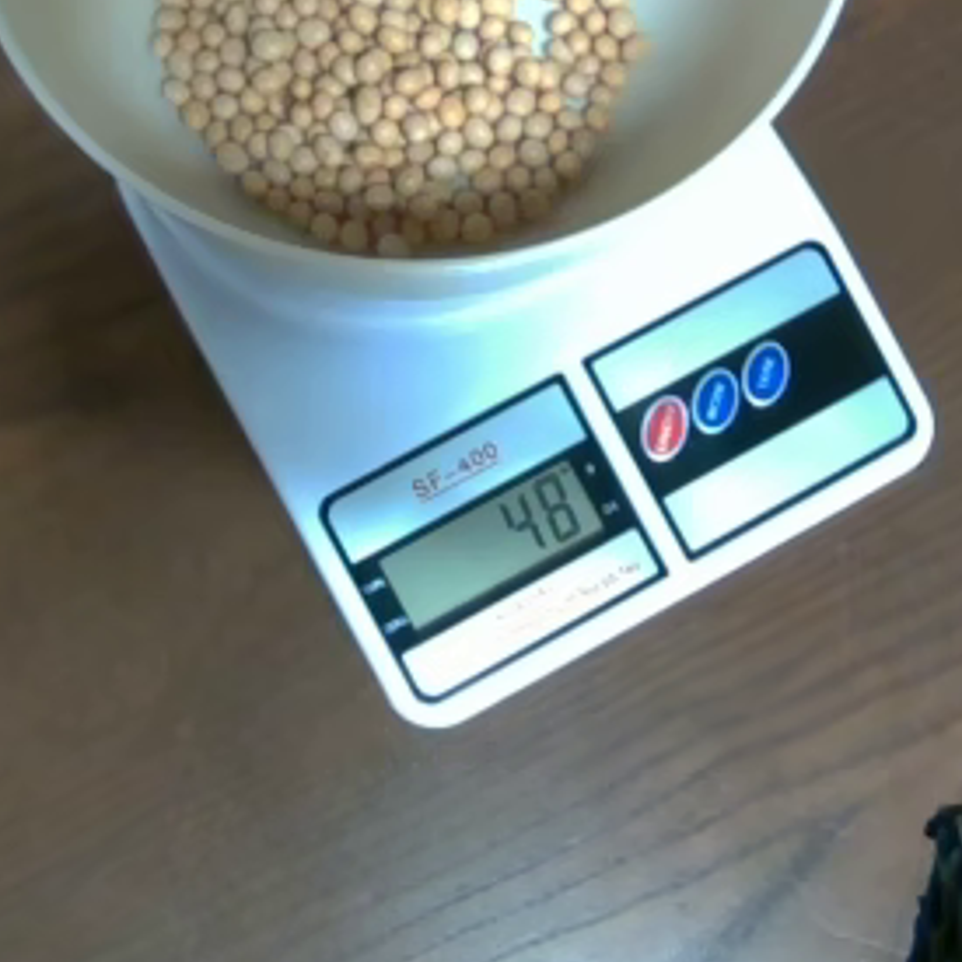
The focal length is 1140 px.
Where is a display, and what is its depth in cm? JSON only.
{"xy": [512, 529], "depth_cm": 27.2}
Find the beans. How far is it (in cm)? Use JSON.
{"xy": [386, 50], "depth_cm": 25.9}
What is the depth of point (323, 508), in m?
0.269
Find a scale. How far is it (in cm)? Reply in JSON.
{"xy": [313, 348], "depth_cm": 27.4}
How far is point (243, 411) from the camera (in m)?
0.272
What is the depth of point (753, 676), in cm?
28.3
